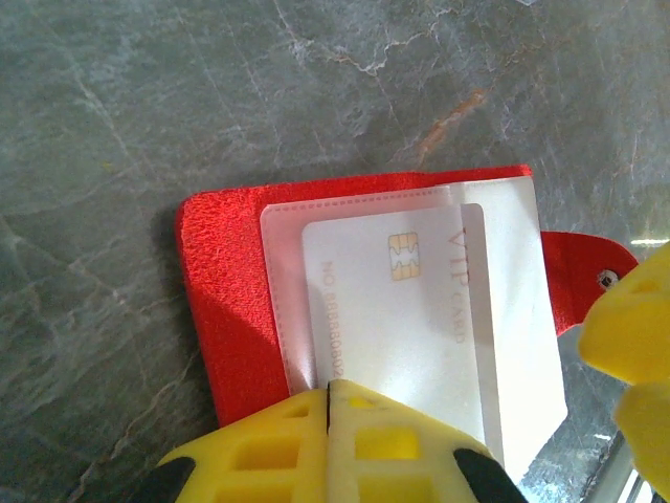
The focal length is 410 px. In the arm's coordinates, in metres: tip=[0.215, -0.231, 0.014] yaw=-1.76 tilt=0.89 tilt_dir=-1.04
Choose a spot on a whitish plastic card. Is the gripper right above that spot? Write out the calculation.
Whitish plastic card: at (387, 326)
Spot straight below the gripper: (316, 399)
Gap right in the image ≈ 0.014 m
Gap up in the image ≈ 0.017 m
Image right, in the arm's axes = (cos(yaw), sin(yaw)) = (cos(-1.76), sin(-1.76)) = (-0.188, -0.982)
Image up, in the arm's axes = (-sin(yaw), cos(yaw)) = (0.982, -0.188)
Move = gap right × image right + gap up × image up = 0.014 × (-0.188, -0.982) + 0.017 × (0.982, -0.188) = (0.014, -0.017) m
Goal = tip + move = (0.215, -0.231) + (0.014, -0.017) = (0.229, -0.248) m
Distance to move = √(0.014² + (-0.017)²) = 0.022 m
Lined up (within 0.02 m)? 0.022 ≥ 0.02, so no
